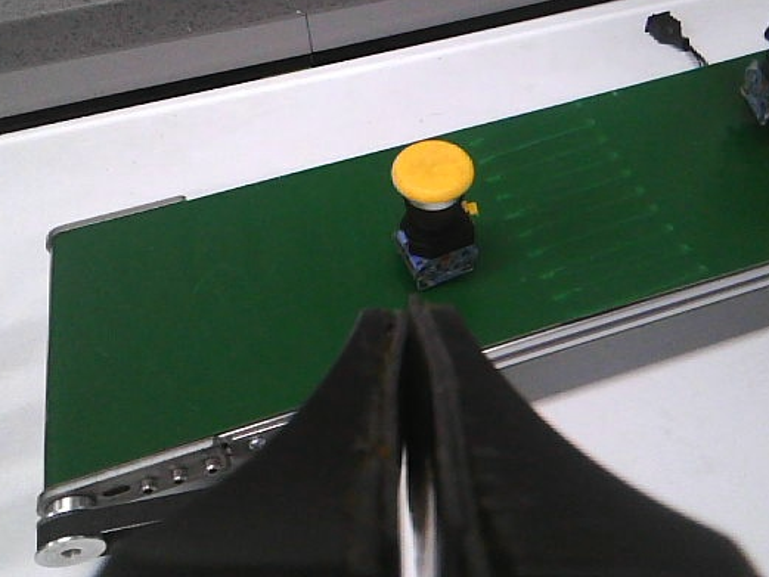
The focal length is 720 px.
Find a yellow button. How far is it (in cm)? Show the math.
Position in the image: (433, 171)
Endpoints: (391, 171), (473, 171)
Span in pixels = 473 - 391 = 82 px
Physical span ~ 3.6 cm
Distance = focal length * physical span / span in pixels = 720 * 3.6 / 82 = 31.6 cm
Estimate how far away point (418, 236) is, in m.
0.34
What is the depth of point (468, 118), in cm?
55.5
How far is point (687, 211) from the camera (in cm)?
39.7
